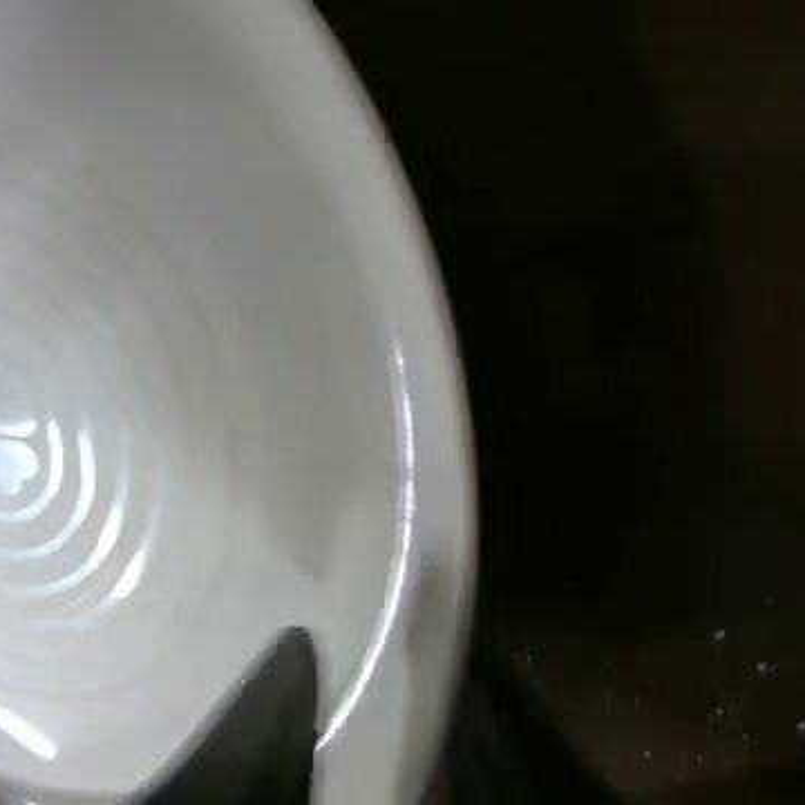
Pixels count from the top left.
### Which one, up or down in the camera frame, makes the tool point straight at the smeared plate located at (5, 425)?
Direction: up.

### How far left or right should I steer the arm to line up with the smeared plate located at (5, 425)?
Approximately 6.3cm to the left.

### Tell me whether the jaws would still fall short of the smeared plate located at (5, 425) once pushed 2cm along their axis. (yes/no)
yes

